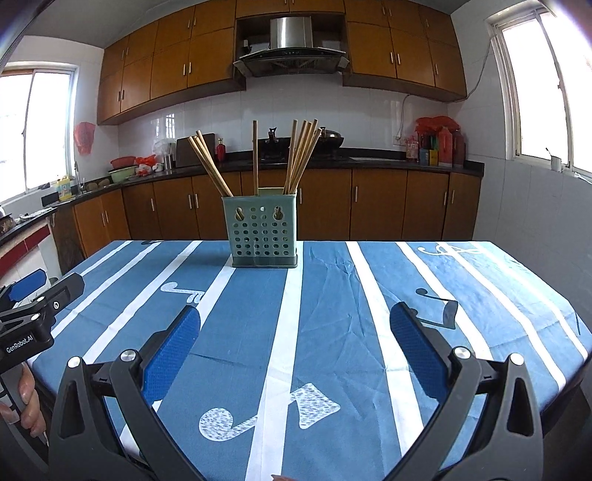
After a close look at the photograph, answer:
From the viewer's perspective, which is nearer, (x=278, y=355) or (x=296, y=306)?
(x=278, y=355)

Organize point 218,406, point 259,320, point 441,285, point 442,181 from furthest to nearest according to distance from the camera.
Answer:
point 442,181
point 441,285
point 259,320
point 218,406

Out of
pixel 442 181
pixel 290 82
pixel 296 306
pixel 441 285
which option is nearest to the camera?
pixel 296 306

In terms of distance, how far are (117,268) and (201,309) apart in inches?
11.87

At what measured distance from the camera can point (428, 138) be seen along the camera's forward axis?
1.67m

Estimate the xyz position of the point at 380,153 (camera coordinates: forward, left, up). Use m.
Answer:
(1.885, -0.779, 0.795)

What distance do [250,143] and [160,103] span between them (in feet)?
3.32

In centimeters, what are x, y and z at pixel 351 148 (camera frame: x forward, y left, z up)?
(189.5, -49.8, 82.3)

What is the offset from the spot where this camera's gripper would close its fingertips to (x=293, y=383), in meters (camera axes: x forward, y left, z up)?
(0.074, 0.003, -0.111)

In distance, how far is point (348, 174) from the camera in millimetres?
1450

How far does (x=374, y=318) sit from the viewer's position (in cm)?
29.3

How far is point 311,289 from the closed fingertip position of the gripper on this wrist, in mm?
244

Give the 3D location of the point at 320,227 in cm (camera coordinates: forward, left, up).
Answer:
(160.0, -17.5, 9.2)

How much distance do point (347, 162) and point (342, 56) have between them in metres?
0.85

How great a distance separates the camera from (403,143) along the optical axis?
1838 millimetres

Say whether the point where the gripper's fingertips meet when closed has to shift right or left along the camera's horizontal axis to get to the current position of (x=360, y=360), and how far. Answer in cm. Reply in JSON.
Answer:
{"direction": "right", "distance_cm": 7.2}

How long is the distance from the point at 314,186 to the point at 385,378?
138.7 cm

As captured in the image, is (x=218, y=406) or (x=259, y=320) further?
(x=259, y=320)

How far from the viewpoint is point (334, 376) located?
21.0cm

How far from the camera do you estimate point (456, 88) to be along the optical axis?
1274 millimetres

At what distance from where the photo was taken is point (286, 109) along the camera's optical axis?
179.4cm

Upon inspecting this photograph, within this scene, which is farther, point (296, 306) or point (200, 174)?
point (200, 174)

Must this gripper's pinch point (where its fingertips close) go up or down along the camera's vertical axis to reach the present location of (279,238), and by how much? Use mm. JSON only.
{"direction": "up", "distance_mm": 40}

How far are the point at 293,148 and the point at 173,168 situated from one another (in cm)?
204.6

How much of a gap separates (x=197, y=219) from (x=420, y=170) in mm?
1673

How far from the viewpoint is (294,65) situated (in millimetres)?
1449

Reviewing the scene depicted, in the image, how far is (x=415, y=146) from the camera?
1736 mm
